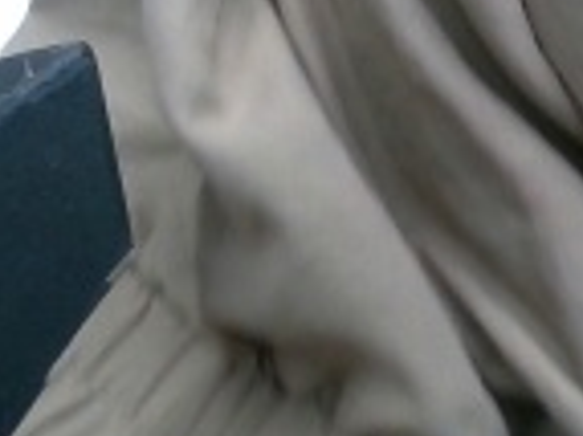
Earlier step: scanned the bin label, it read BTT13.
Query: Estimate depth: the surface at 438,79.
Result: 10.7 cm
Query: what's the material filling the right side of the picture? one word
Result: Fabric
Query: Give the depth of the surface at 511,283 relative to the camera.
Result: 11.4 cm
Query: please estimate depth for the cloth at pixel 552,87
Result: 10.2 cm
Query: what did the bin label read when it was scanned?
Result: The bin label read BTT13.
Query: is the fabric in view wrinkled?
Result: Yes, it has folds and creases all over.
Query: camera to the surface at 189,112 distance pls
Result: 10.8 cm
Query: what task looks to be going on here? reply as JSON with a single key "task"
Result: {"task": "handling a piece of fabric or clothing"}
